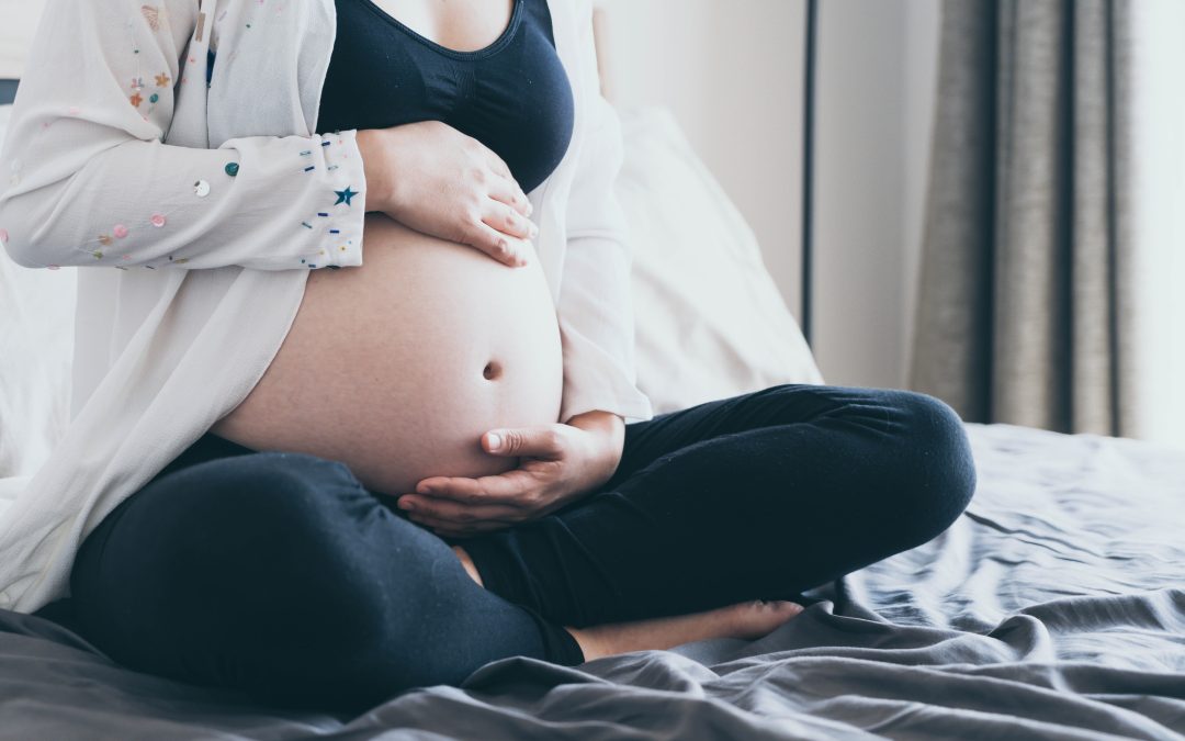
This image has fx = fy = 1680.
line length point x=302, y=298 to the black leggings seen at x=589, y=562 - 26.6 cm
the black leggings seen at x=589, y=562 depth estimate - 113.7 cm
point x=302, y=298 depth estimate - 114.9 cm
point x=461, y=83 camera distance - 123.2 cm
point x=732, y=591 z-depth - 116.1 cm
